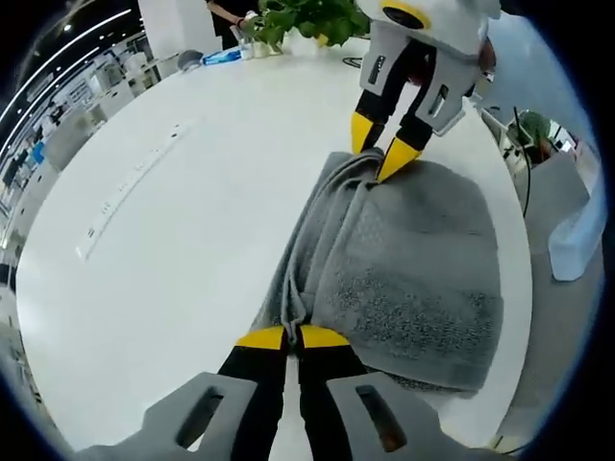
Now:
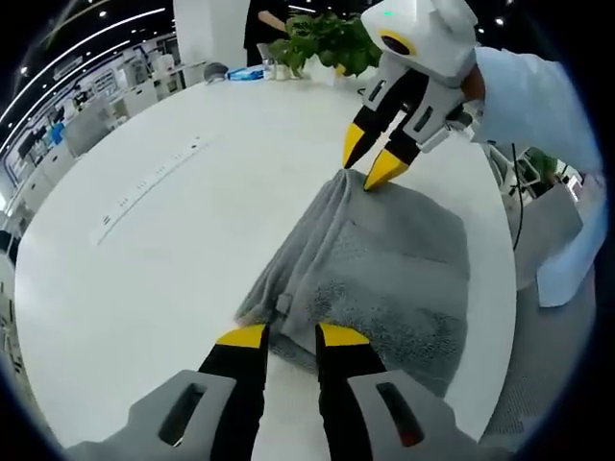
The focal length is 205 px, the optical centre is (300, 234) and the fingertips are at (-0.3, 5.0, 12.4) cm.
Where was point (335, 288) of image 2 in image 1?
[362, 278]
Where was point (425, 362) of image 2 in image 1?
[468, 351]
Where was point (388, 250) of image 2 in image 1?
[411, 229]
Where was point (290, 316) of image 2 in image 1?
[316, 311]
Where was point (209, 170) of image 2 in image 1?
[193, 158]
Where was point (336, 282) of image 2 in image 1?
[362, 271]
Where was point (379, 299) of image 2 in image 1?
[411, 285]
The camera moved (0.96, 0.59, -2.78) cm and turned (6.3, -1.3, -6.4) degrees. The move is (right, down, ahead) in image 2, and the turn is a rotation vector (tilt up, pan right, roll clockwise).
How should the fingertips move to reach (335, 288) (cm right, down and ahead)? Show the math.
In image 1: (362, 278)
Lens distortion: small
With the camera's turn undone = (362, 278) rotated by (-6.3, 1.3, 6.4) degrees = (362, 310)
Shift in x = 362 - 335 = 27 px
Pixels from centre = 362 - 300 = 62 px
Depth = (focal length × move right - pixels from centre × move ahead) / shift = (205 × 0.96 - 62 × (-2.78)) / 27 = (196.8 - (-172.36)) / 27 = 369.16 / 27 = 13.7 cm
Right of the camera ≈ 2.5 cm
Down from the camera ≈ 3.7 cm
Offset = (right, down, depth) - fingertips = (2.5, 3.7, 13.7) - (-0.3, 5.0, 12.4) = (2.8, -1.3, 1.3) cm
Between the fingers? maybe
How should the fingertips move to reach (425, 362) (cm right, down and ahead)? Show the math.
In image 1: (468, 351)
Lens distortion: too large to triangulate
Depth by eye ≈ 9.6 cm
Right of the camera ≈ 8.2 cm
Down from the camera ≈ 8.4 cm
Offset = (right, down, depth) - fingertips = (8.2, 8.4, 9.6) - (-0.3, 5.0, 12.4) = (8.5, 3.4, -2.8) cm
Between the fingers? no
